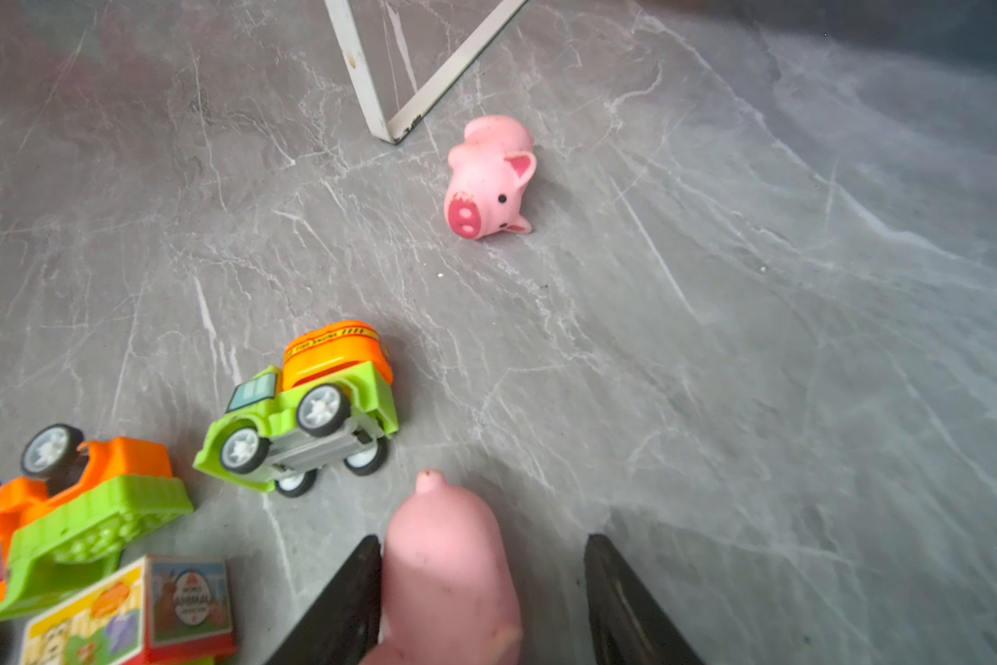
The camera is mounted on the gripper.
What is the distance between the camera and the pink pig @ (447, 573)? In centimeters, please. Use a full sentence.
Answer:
The distance between the lens and the pink pig @ (447, 573) is 8.3 centimetres.
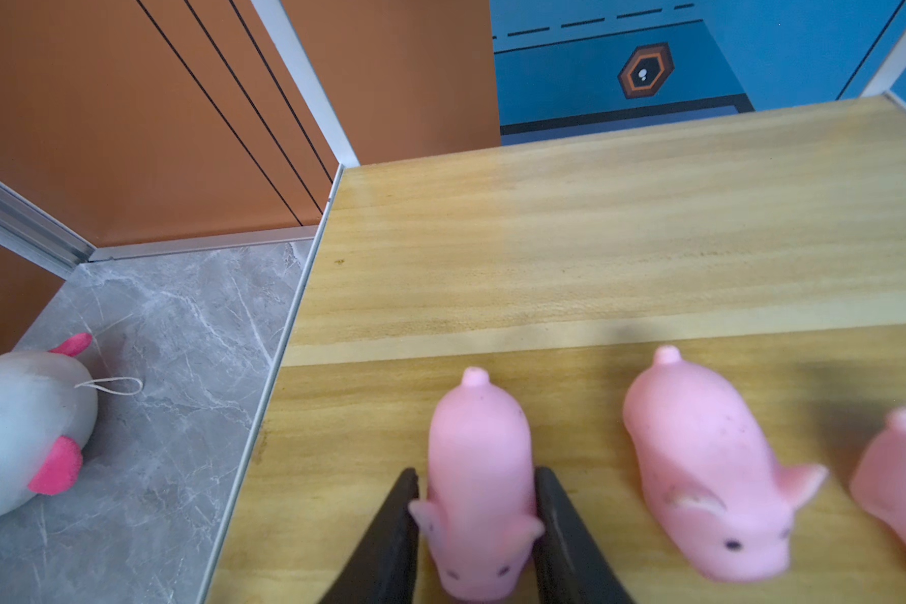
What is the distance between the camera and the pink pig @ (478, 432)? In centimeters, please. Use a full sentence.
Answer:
The distance between the lens and the pink pig @ (478, 432) is 8.5 centimetres.
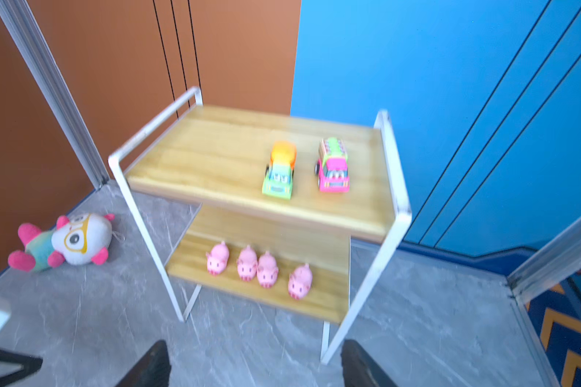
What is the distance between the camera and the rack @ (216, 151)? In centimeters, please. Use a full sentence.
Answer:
The distance between the lens and the rack @ (216, 151) is 31.3 centimetres.
